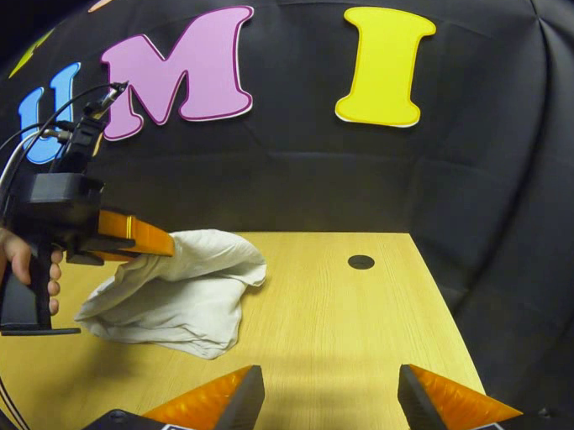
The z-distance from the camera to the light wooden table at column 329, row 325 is 0.366 meters.
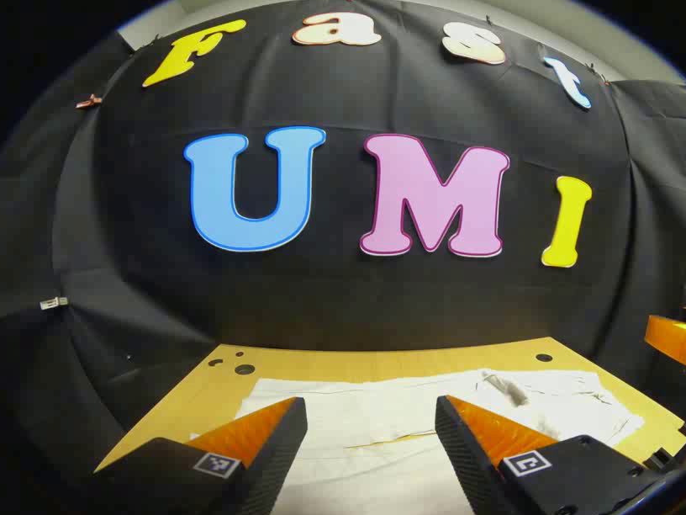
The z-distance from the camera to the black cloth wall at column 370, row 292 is 0.645 meters.
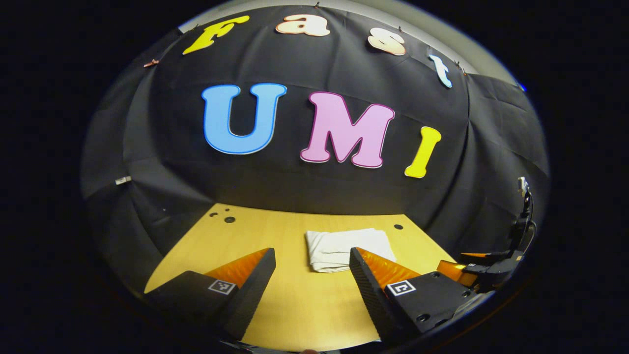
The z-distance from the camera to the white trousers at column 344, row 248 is 0.563 meters.
